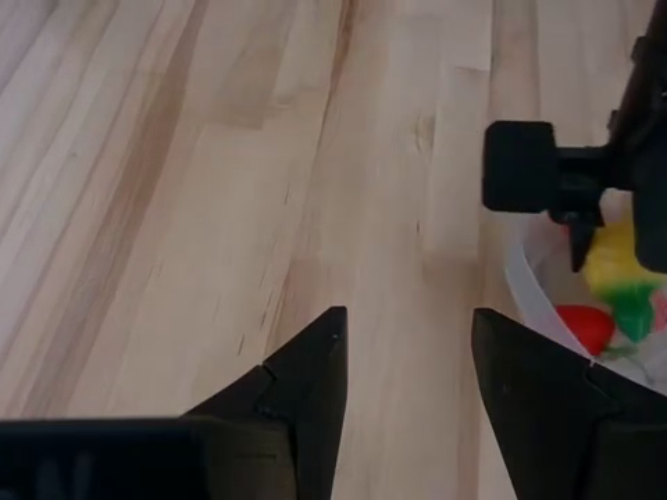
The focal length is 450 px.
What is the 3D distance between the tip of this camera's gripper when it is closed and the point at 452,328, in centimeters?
21.1

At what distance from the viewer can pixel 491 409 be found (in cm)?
9.1

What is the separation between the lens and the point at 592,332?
273 mm

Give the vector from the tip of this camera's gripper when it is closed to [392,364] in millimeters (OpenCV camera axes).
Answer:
(20, 56, 188)

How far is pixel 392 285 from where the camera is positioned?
319 millimetres

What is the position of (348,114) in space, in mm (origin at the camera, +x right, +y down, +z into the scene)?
(13, -115, 383)

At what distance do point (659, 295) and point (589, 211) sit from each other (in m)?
0.12

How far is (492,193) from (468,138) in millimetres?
151

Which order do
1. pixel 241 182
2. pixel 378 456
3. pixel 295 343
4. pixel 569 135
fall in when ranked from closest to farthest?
pixel 295 343, pixel 378 456, pixel 241 182, pixel 569 135

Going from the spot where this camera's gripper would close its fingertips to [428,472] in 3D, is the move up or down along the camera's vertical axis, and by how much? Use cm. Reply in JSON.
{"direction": "down", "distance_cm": 11.7}

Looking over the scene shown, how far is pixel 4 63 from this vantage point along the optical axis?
0.40m

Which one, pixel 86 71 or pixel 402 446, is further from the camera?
pixel 86 71

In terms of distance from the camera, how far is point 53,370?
0.29 meters

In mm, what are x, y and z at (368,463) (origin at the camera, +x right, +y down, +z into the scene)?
(22, 131, 272)

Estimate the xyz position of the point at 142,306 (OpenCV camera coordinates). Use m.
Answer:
(-0.127, 0.038, 0.312)

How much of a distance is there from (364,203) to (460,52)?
19.2cm

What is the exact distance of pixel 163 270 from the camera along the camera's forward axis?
323 mm

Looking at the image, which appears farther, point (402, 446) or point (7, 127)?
point (7, 127)

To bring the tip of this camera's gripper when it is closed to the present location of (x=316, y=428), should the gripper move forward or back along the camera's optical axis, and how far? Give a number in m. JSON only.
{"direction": "back", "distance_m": 0.037}

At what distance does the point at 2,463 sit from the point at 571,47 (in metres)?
0.52

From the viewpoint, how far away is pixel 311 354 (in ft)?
0.26

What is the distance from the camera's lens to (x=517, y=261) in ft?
0.95

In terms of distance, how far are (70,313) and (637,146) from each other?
0.35 meters

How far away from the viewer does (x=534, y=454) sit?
73mm

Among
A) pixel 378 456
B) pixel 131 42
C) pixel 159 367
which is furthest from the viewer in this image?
pixel 131 42

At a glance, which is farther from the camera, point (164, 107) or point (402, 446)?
point (164, 107)

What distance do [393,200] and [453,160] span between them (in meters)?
0.07
